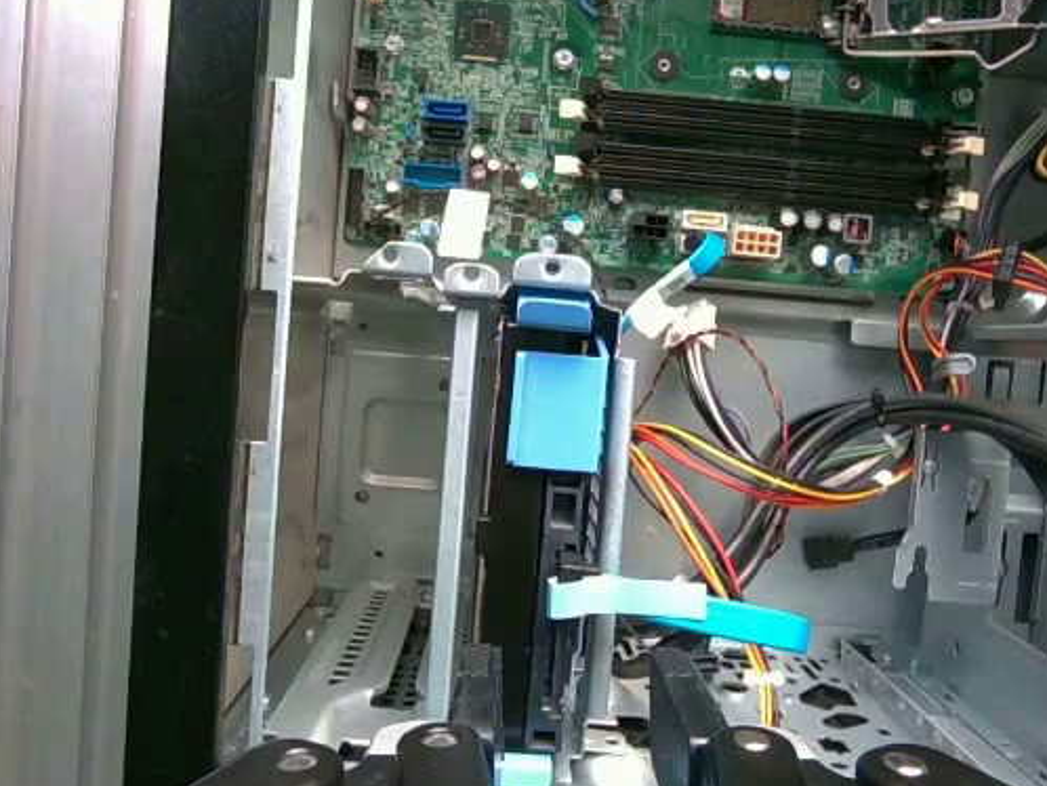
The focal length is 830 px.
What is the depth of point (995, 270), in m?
0.29
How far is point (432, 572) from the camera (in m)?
0.34
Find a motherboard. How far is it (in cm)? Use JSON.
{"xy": [598, 43], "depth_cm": 31.9}
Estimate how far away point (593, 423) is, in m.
0.19
